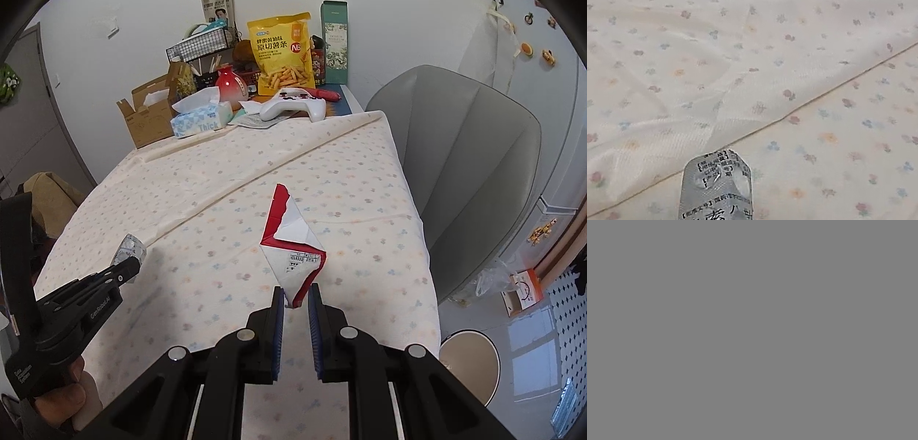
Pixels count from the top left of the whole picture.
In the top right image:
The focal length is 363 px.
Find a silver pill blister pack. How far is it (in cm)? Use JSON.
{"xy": [715, 207], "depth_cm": 11.5}
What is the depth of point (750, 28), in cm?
28.7
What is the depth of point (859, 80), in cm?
27.0
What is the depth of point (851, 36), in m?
0.296
